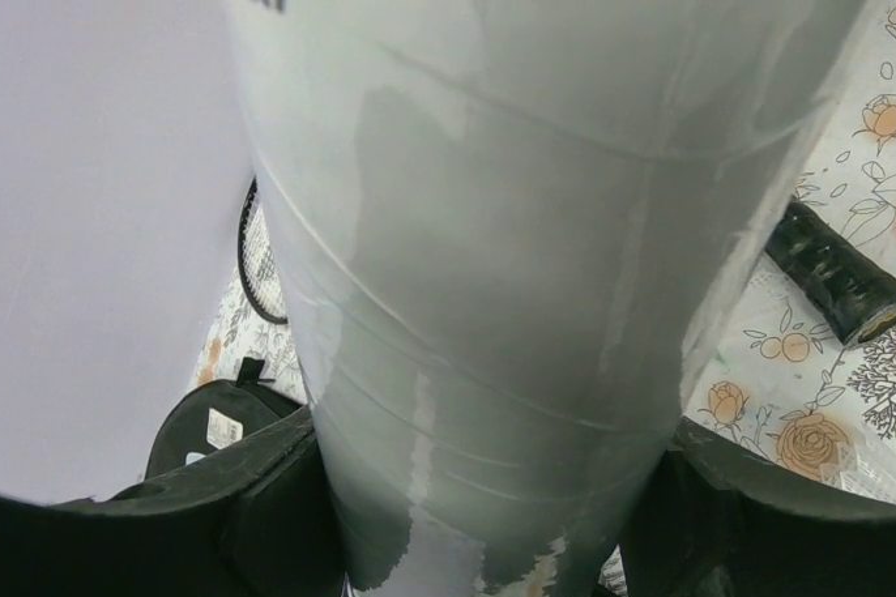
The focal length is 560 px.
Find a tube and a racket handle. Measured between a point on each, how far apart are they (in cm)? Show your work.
Tube: pixel (529, 156), depth ≈ 5.5 cm
Racket handle: pixel (864, 301), depth ≈ 20.5 cm
Offset in the image plane ≈ 13.1 cm
Depth offset = 20.5 − 5.5 = 15.0 cm
Total distance = √(offset in the image plane² + depth offset²) = √(13.1² + 15.0²) = 19.9 cm
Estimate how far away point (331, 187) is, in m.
0.06
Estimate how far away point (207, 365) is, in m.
0.63
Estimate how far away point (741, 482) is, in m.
0.08
